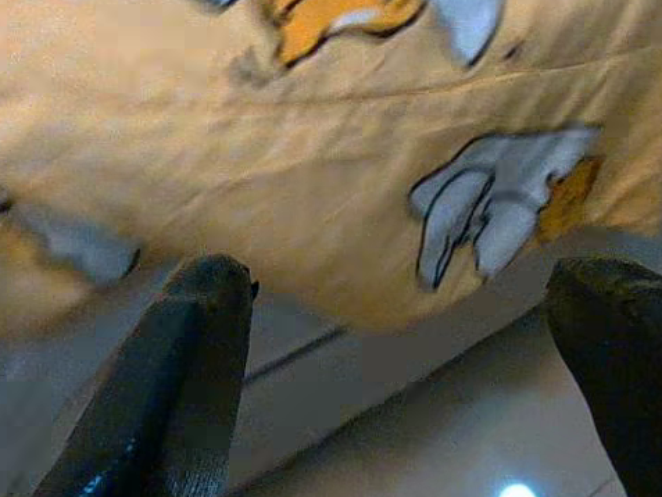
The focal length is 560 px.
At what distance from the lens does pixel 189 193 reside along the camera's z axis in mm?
377

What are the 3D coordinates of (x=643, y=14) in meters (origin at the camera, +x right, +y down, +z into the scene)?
(0.325, -0.243, 0.558)

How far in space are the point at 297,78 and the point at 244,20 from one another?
0.063m

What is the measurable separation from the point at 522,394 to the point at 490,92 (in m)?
0.524

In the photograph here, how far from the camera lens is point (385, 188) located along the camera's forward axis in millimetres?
451

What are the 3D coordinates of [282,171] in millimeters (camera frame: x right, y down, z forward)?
(-34, -55, 403)

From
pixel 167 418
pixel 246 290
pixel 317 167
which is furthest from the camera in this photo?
pixel 317 167

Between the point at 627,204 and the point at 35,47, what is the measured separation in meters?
0.628

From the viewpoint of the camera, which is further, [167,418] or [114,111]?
[114,111]

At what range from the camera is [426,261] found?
1.731 feet

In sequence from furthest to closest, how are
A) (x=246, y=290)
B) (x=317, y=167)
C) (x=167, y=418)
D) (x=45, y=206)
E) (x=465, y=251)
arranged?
1. (x=465, y=251)
2. (x=317, y=167)
3. (x=45, y=206)
4. (x=246, y=290)
5. (x=167, y=418)

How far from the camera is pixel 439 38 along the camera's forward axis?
455 mm

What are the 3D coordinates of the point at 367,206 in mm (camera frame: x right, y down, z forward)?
(29, -33, 444)

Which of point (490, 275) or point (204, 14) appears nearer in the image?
point (204, 14)

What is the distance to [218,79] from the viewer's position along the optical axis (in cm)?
39.0

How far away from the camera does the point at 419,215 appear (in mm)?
492

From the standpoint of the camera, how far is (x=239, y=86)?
15.46 inches

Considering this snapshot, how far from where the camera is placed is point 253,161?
39.3 cm

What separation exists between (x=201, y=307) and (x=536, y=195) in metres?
0.571

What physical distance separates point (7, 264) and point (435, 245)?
0.341 metres

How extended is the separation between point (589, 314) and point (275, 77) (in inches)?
13.74

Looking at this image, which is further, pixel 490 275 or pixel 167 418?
pixel 490 275

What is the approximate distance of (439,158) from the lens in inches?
18.78
